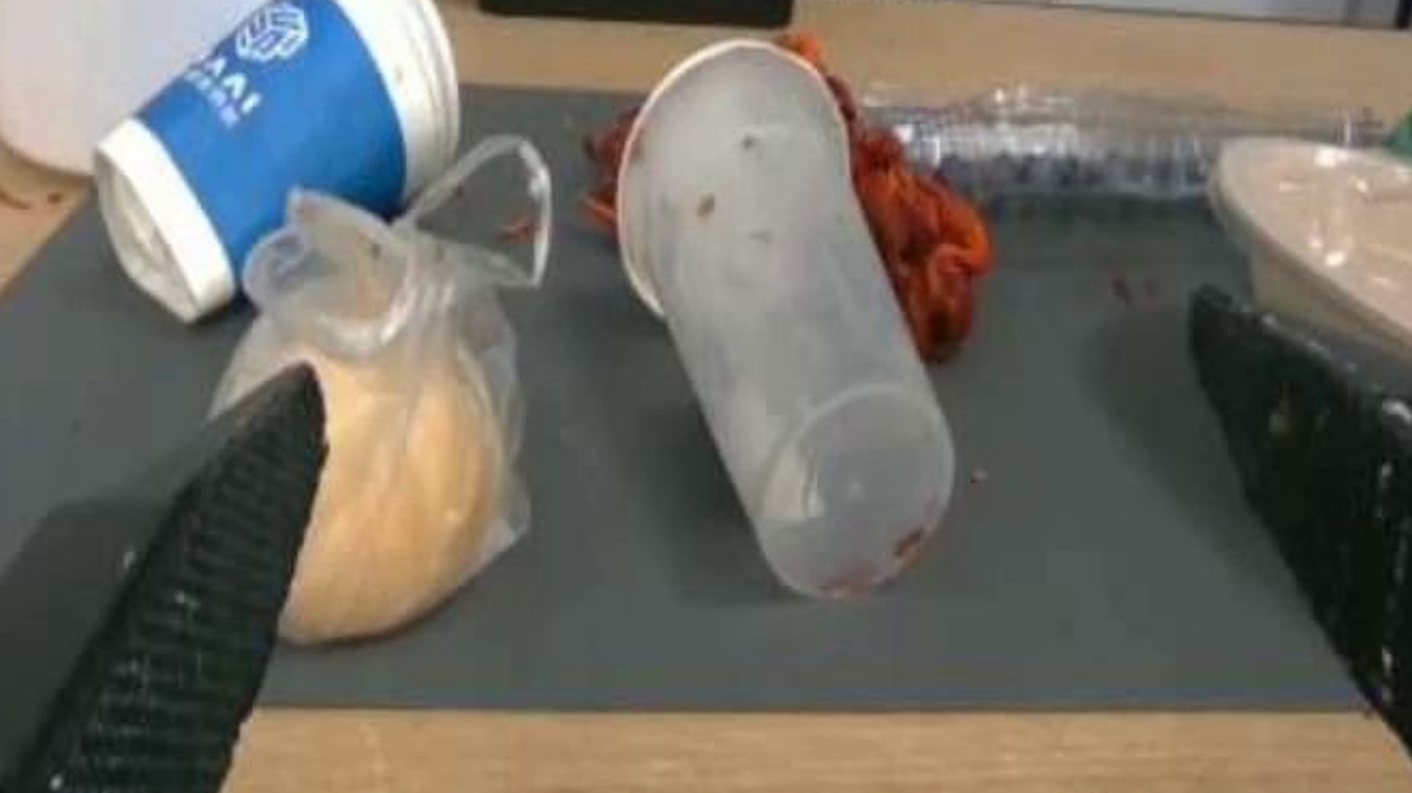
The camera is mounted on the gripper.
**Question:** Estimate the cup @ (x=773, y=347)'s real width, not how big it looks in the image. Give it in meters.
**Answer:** I'd say 0.066 m.

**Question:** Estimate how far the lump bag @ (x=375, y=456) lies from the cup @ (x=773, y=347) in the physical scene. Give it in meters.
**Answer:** The distance is about 0.107 m.

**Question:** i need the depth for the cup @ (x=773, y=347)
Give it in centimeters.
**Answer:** That's 28.6 cm.

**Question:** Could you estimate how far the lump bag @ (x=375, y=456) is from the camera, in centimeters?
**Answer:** 25.8 cm.

